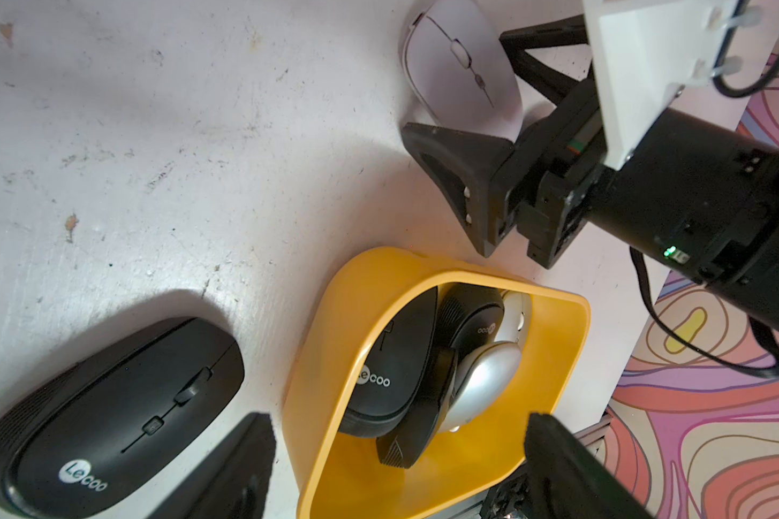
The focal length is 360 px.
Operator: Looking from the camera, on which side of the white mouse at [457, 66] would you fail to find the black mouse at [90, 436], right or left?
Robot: right
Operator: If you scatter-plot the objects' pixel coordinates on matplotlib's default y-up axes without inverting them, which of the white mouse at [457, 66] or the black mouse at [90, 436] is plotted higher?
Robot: the black mouse
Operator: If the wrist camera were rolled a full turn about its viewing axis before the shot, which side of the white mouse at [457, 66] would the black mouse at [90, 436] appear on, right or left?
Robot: left
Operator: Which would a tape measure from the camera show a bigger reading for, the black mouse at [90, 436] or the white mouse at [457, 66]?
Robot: the white mouse
